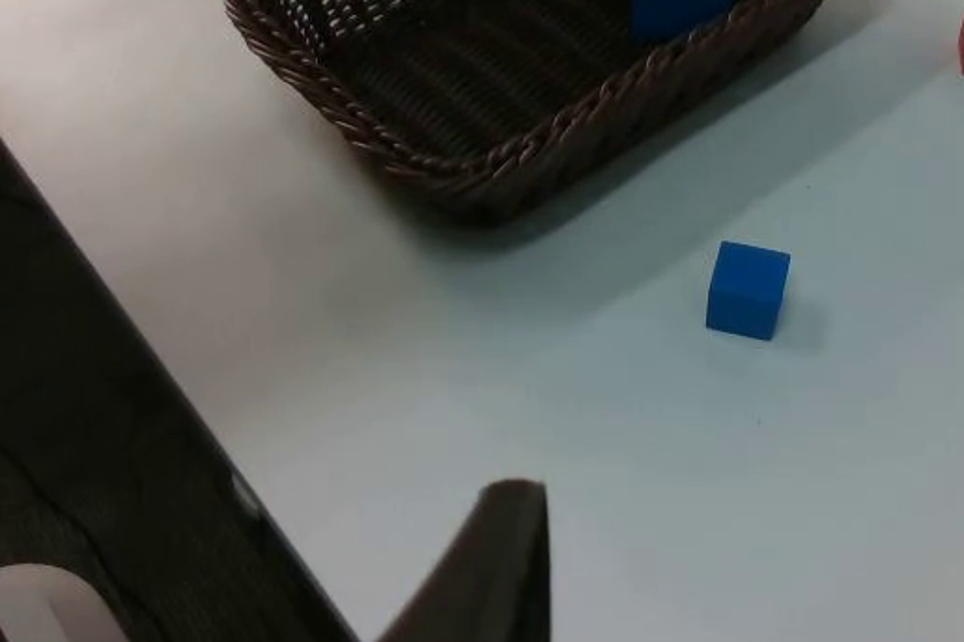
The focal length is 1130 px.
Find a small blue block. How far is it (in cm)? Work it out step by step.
Location: (750, 279)
Edges: (737, 332), (756, 246)
Apparent size = √((756 − 737)² + (332 − 246)²) = 88 px
Physical size ≈ 3.7 cm
Depth = focal length × physical size / apparent size = 1130 × 3.7 / 88 = 47.5 cm
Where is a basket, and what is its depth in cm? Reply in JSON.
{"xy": [445, 17], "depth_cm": 60.9}
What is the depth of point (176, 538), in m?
1.265
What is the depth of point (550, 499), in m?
0.426
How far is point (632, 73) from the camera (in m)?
0.492
